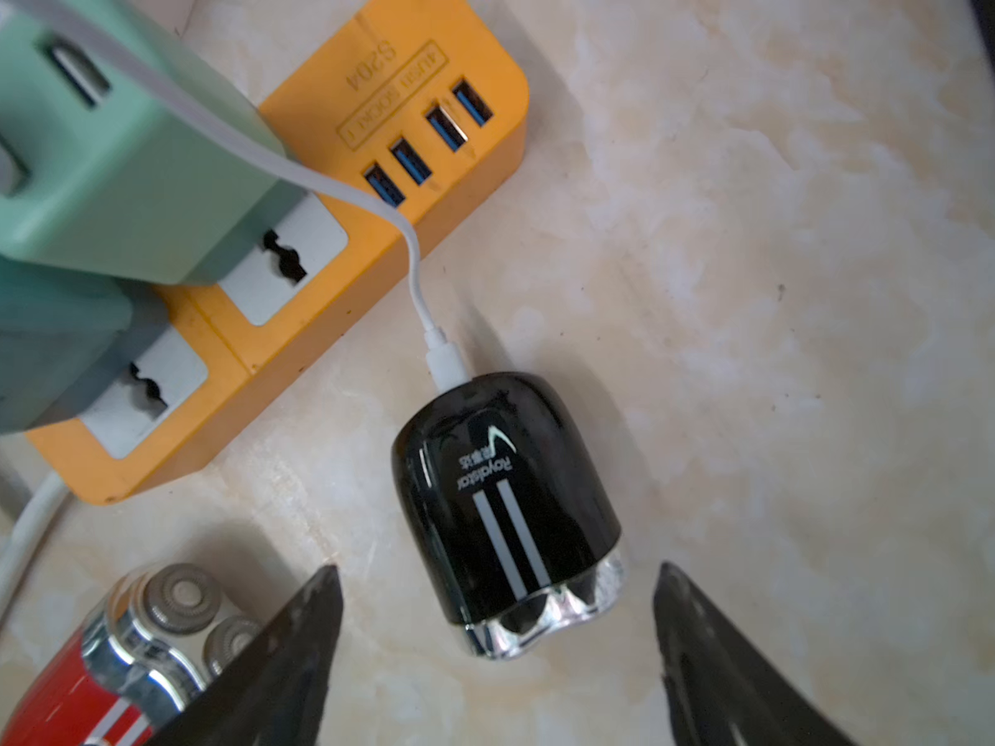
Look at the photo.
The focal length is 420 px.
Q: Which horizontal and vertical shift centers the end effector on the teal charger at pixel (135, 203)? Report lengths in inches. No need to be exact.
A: 3 inches left / 3 inches up.
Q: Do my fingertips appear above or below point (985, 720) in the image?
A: In the image, the fingertips are above point (985, 720).
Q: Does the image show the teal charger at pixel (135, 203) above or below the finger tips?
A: In the image, the teal charger at pixel (135, 203) is above the finger tips.
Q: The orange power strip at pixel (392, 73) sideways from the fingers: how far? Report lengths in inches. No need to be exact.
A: 1 inch left.
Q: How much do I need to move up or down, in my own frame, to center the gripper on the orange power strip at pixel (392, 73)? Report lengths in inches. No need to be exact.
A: 4 inches up.
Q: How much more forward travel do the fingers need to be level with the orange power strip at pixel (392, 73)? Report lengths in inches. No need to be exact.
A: 3 inches.
